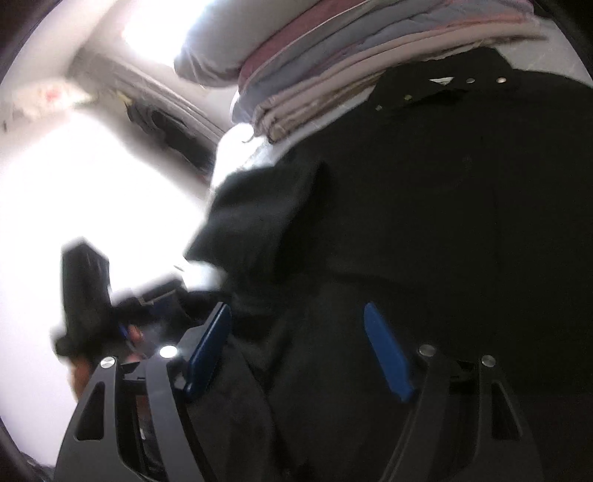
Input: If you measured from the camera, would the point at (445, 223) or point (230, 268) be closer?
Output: point at (445, 223)
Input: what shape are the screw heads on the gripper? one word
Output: Round
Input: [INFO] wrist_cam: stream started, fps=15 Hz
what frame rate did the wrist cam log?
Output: 15 Hz
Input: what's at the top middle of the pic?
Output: It's a stack of folded fabric.
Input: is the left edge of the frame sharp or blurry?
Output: The left edge is blurry, including the dark device there.
